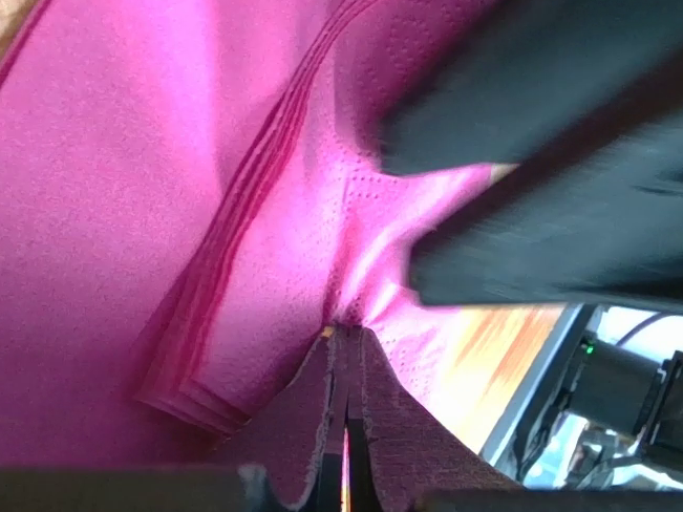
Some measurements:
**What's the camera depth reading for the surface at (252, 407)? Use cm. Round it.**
12 centimetres

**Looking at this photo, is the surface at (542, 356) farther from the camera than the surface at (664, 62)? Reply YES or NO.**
YES

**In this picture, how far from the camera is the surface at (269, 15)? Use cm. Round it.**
10 centimetres

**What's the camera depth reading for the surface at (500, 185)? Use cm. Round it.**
10 centimetres

